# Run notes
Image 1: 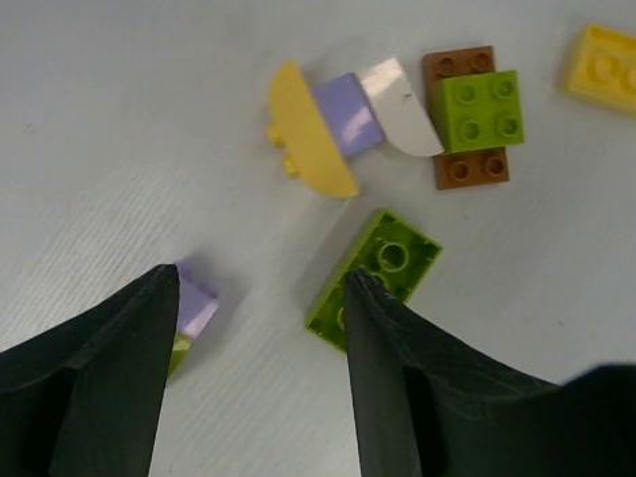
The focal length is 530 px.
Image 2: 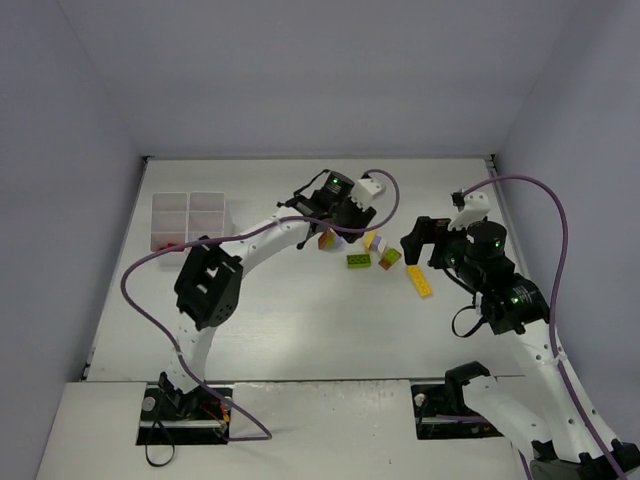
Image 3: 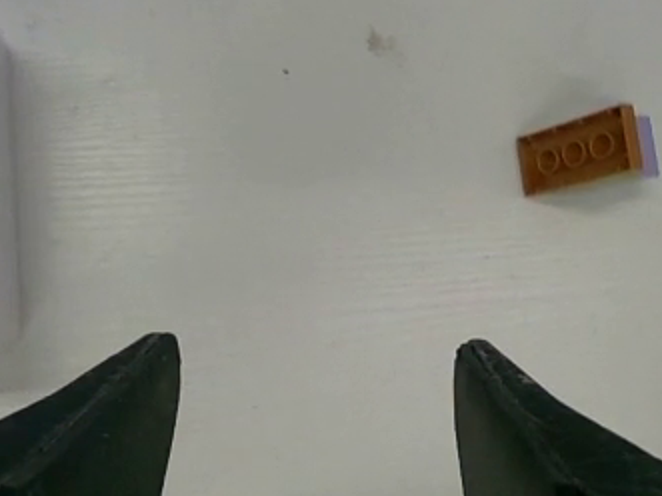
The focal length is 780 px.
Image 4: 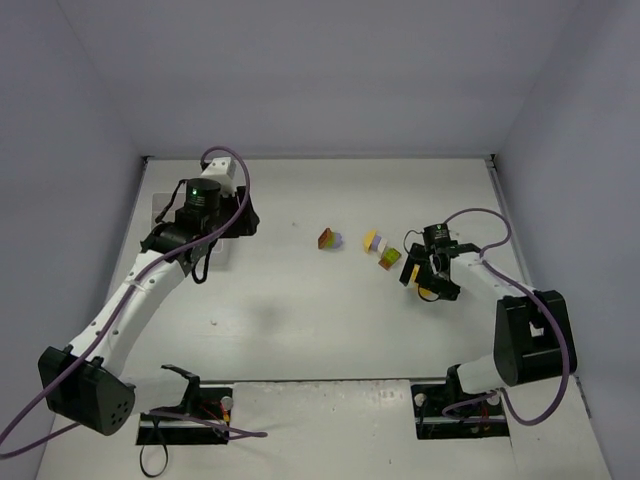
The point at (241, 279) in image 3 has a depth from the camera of 36.7 centimetres.
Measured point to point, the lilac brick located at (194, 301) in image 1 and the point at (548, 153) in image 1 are 17.6 centimetres apart.
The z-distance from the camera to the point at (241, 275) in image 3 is 36.7 centimetres.
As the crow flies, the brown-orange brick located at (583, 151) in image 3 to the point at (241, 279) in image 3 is 17.7 centimetres.
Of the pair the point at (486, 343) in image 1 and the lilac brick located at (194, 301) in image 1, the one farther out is the point at (486, 343) in image 1.
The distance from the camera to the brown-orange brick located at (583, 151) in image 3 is 38.1 centimetres.
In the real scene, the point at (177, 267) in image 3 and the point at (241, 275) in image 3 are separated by 3.0 centimetres, point to point.
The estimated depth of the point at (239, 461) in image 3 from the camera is 35.8 centimetres.
